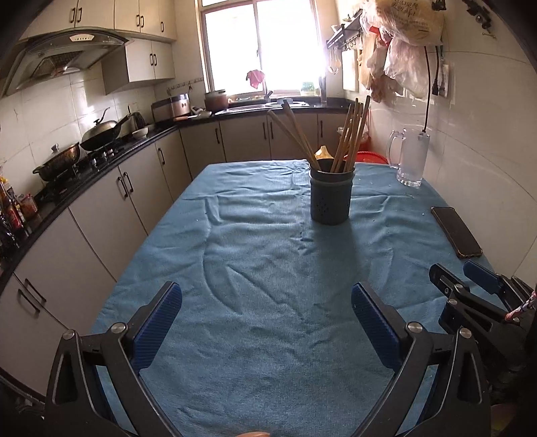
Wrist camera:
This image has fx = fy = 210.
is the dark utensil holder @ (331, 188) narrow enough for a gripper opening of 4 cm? No
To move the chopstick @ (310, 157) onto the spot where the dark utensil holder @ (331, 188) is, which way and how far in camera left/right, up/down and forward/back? Right by 3.5 cm, down by 5.0 cm, forward by 0.9 cm
